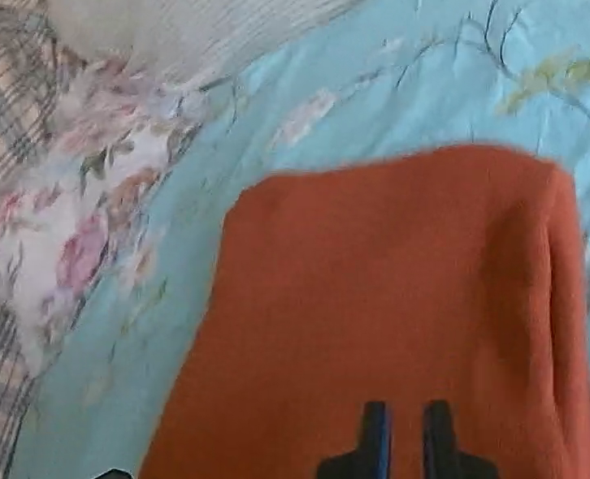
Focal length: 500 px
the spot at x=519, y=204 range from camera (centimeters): 19
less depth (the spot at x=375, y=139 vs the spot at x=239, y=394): spot at x=239, y=394
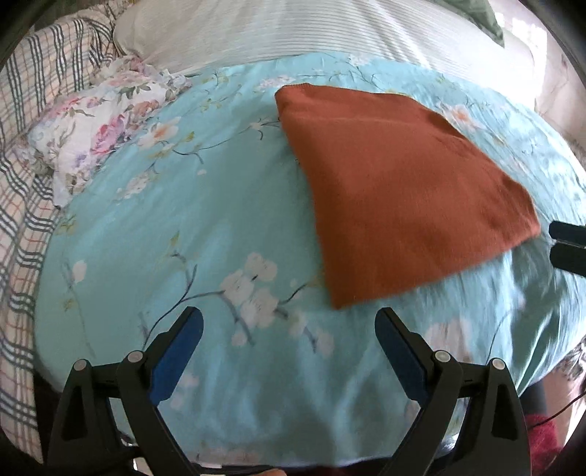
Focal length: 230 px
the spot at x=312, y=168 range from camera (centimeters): 17
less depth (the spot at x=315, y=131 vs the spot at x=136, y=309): spot at x=136, y=309
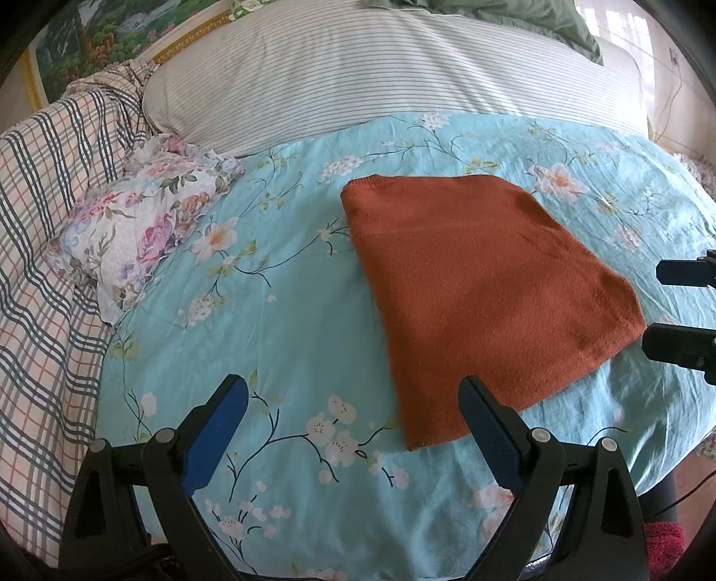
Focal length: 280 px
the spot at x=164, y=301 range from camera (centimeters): 34
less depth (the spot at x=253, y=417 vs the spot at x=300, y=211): spot at x=253, y=417
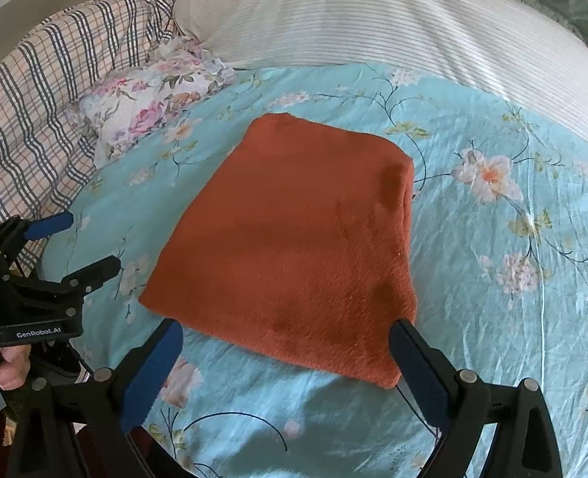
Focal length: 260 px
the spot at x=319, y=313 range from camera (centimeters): 18
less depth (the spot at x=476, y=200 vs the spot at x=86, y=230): spot at x=476, y=200
